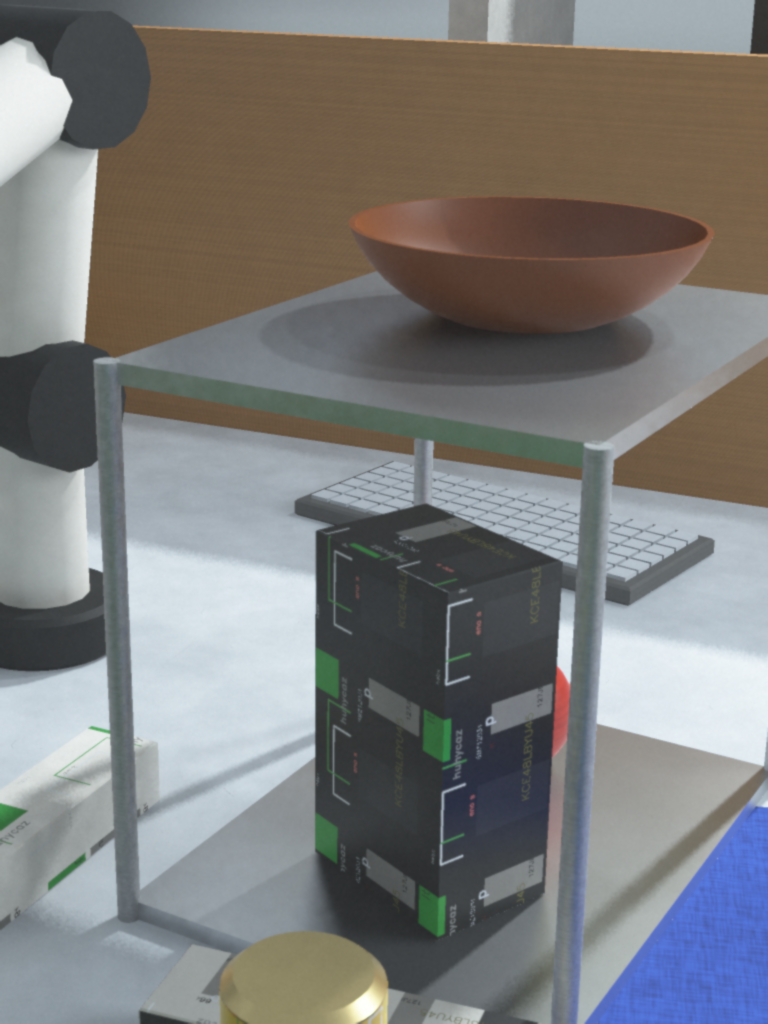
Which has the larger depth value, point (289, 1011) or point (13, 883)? I'd go with point (13, 883).
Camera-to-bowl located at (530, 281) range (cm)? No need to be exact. Approximately 71 cm.
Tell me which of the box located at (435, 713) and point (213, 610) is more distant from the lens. Point (213, 610) is more distant.
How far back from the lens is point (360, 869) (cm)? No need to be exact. It's roughly 80 cm from the lens.
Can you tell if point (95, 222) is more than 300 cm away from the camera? no
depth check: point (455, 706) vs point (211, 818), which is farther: Point (211, 818) is the more distant one.
